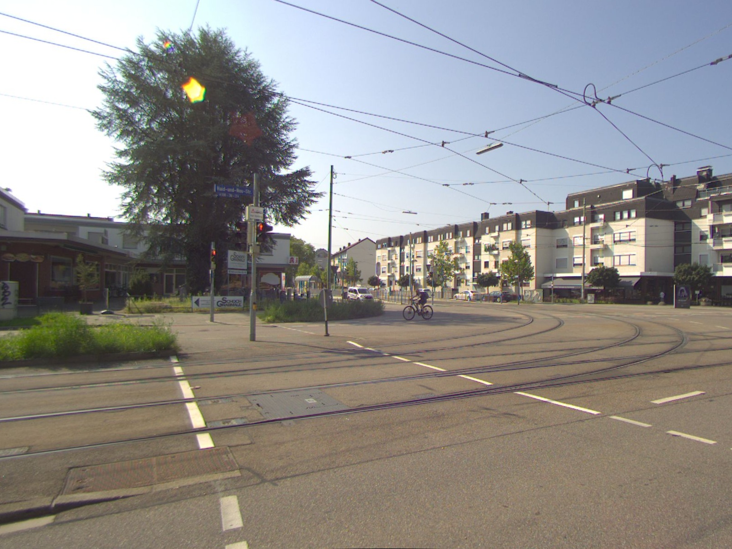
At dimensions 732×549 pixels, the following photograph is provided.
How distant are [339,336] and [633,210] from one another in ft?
175

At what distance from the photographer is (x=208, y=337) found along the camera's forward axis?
12575 mm

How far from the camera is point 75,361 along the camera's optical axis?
9.03 m

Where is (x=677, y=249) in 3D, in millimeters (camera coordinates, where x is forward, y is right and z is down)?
(54525, 39105, -3076)

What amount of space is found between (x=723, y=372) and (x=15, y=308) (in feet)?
88.2

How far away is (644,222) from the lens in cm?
5299

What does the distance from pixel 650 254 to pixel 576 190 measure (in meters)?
15.3

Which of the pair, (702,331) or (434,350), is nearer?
(434,350)

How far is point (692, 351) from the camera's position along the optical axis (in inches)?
425

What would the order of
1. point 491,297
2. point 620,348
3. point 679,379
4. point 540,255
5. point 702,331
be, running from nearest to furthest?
1. point 679,379
2. point 620,348
3. point 702,331
4. point 491,297
5. point 540,255

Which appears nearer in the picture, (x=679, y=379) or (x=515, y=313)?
(x=679, y=379)

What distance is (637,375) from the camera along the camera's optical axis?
7.72 metres

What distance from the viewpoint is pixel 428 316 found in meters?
22.8

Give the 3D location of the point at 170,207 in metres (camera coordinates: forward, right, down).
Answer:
(31.83, -13.38, -4.41)

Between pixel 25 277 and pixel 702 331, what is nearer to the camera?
pixel 702 331

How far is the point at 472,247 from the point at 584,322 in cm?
5792

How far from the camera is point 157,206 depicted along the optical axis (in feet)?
104

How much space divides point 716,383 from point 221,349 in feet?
31.8

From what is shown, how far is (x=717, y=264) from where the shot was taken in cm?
4870

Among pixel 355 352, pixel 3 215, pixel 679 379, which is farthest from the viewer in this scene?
pixel 3 215

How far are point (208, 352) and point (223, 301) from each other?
1544cm

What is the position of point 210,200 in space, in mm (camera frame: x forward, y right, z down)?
(32620, -10973, -5052)

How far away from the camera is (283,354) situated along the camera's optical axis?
9980 mm
